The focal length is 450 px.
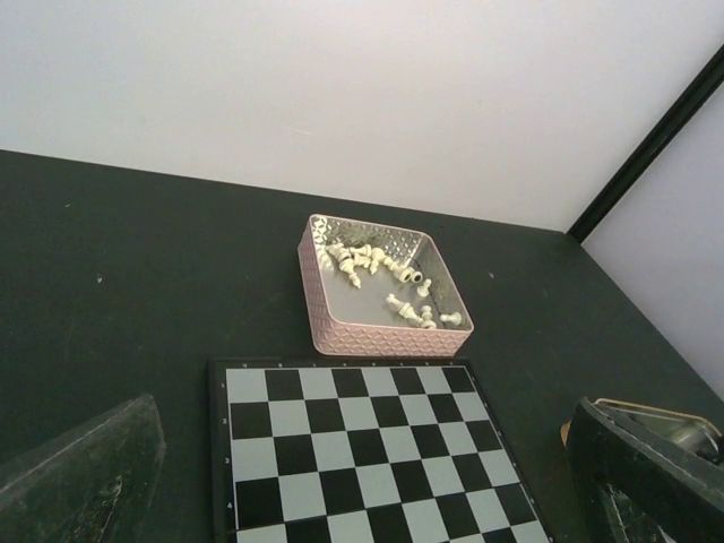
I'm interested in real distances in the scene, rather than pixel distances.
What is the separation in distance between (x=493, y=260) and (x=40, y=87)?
0.640m

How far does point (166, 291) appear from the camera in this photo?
1.427 feet

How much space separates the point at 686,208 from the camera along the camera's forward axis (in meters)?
0.768

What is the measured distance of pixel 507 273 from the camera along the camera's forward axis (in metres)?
0.703

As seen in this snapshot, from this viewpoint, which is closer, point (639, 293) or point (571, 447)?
point (571, 447)

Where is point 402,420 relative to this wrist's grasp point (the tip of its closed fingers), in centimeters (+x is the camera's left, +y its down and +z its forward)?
(-3.4, 10.0, 30.9)

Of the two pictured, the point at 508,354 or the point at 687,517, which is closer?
the point at 687,517

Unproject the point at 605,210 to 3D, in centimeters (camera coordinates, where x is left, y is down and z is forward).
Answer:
(-49.1, -12.9, 89.4)

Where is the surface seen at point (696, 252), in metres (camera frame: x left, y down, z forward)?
(-0.568, -0.037, 0.749)

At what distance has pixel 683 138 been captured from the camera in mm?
778

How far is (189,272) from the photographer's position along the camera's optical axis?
1.525 feet

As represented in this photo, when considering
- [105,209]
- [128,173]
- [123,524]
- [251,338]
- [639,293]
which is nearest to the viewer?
[123,524]

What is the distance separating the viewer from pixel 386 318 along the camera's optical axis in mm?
517

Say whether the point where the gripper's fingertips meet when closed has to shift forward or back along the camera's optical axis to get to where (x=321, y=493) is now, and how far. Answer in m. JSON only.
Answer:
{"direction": "forward", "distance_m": 0.235}

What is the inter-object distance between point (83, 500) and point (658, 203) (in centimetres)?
96.2

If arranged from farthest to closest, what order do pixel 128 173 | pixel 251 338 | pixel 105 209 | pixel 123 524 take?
pixel 128 173
pixel 105 209
pixel 251 338
pixel 123 524

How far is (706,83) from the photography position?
734 mm

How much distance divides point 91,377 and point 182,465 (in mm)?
104

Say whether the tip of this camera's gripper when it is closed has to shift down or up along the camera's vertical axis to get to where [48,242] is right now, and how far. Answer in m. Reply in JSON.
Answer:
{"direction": "up", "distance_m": 0.064}

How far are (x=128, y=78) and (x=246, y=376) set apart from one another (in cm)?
37.6

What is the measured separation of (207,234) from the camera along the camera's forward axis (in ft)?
1.698

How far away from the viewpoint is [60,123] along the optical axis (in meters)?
0.516

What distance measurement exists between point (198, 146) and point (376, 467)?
1.502 ft

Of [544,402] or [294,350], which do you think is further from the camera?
[544,402]

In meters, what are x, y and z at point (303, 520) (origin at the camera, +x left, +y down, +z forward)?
(0.043, 0.175, 0.312)

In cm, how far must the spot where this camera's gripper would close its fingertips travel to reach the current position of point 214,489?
26.3

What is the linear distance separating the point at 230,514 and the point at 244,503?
0.012 meters
